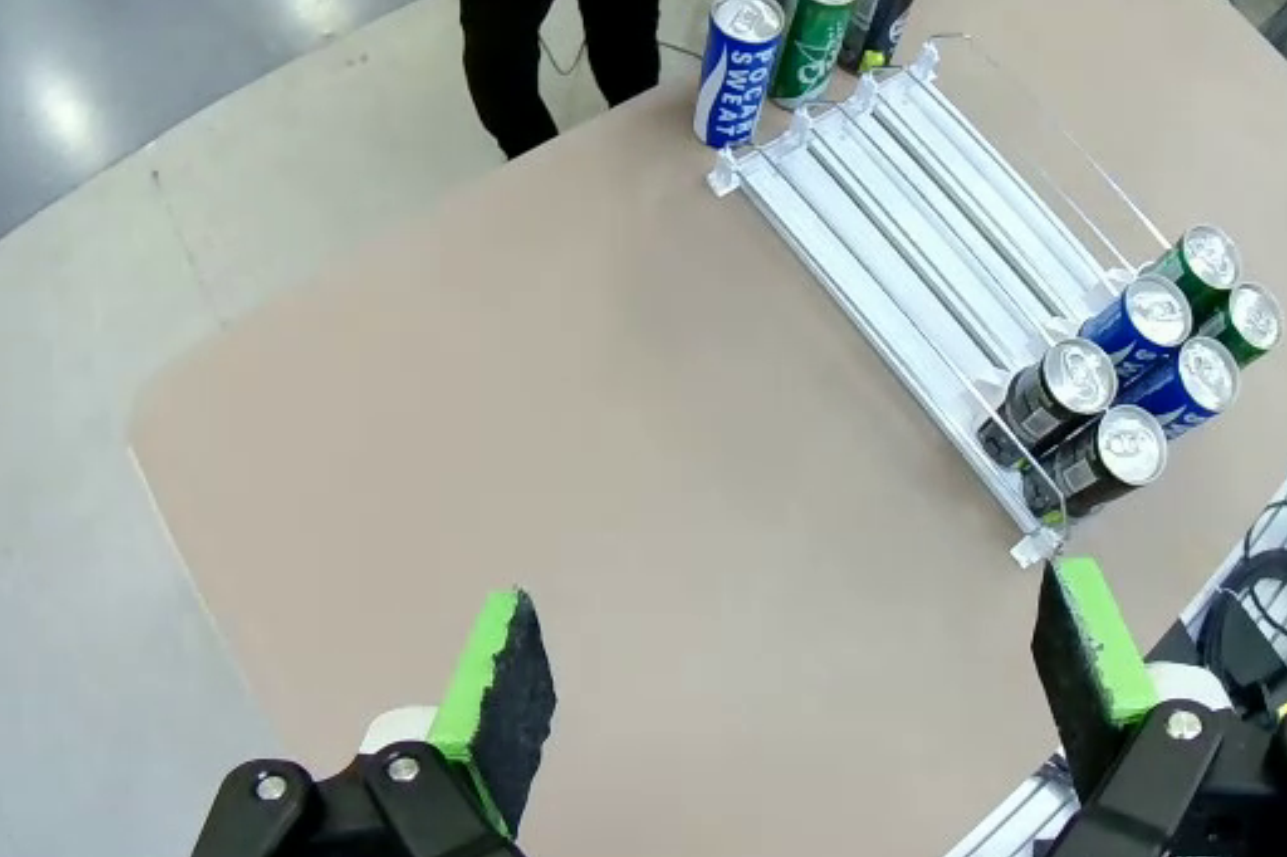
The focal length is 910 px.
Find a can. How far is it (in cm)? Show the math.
Pixel: (747, 18)
Edge pixels: (701, 61), (769, 78)
Span in pixels = √((769 - 701)² + (78 - 61)²) = 70 px
Real span ≈ 5.1 cm
Depth = focal length · real span / span in pixels = 910 · 5.1 / 70 = 66.3 cm
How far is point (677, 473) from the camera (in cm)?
60.9
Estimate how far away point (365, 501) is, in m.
0.570
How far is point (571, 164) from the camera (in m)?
0.692
